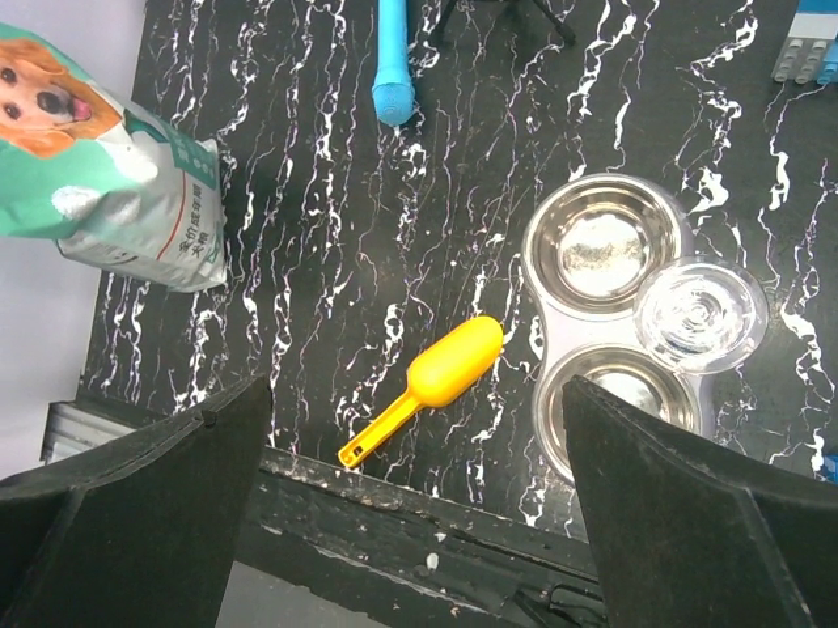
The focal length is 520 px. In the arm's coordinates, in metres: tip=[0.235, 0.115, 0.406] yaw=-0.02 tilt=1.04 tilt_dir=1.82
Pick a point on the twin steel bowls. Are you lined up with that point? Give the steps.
Twin steel bowls: at (592, 331)
Going straight down, the gripper lands at: (585, 383)
Gap right in the picture ≈ 0.014 m
Gap up in the picture ≈ 0.045 m
Picture right, in the arm's axes = (cos(yaw), sin(yaw)) = (cos(-0.02), sin(-0.02)) = (1.000, -0.020)
Picture up, in the arm's axes = (-sin(yaw), cos(yaw)) = (0.020, 1.000)
Move = gap right × picture right + gap up × picture up = 0.014 × (1.000, -0.020) + 0.045 × (0.020, 1.000) = (0.015, 0.045) m
New position = tip + move = (0.235, 0.115) + (0.015, 0.045) = (0.250, 0.160) m
Length of the move = √(0.015² + 0.045²) = 0.047 m
Lined up (within 0.02 m)? 0.047 ≥ 0.02, so no
